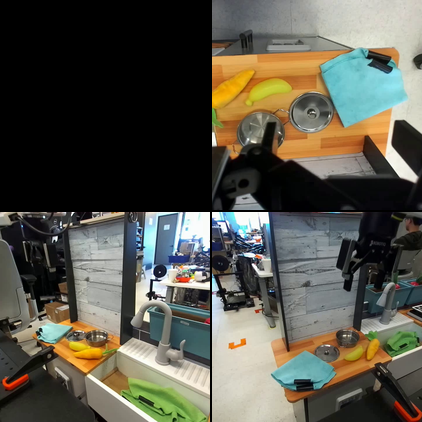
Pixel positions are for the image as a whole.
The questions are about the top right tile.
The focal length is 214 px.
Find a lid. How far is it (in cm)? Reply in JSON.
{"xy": [311, 107], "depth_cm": 46.1}
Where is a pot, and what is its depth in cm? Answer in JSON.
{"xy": [256, 126], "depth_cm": 46.4}
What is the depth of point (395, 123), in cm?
15.9
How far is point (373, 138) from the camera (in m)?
0.486
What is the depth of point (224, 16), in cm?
89.9
